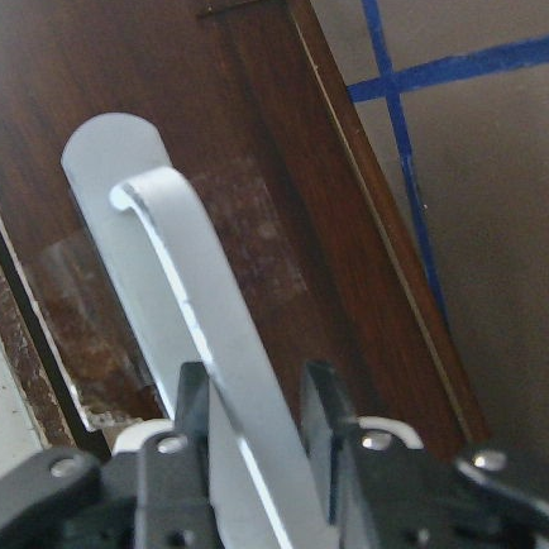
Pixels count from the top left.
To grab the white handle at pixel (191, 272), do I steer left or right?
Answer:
Left, I think.
